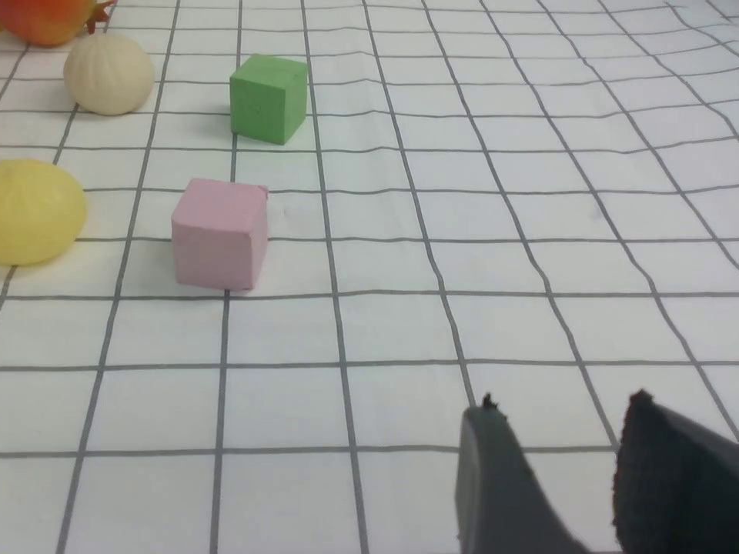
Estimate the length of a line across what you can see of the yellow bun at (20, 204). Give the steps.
Physical size ≈ 4.7 cm
Edges: (20, 158), (20, 265)
Size in pixels = 265 − 158 = 107 px
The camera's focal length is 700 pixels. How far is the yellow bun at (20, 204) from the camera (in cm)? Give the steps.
Distance from the camera = focal length × physical size / size in pixels = 700 × 4.7 / 107 = 30.7 cm
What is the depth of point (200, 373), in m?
0.273
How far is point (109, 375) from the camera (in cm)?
27.1
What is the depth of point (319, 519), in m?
0.228
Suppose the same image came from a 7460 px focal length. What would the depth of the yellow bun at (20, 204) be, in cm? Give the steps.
Distance from the camera = focal length × physical size / size in pixels = 7460 × 4.7 / 107 = 327.7 cm
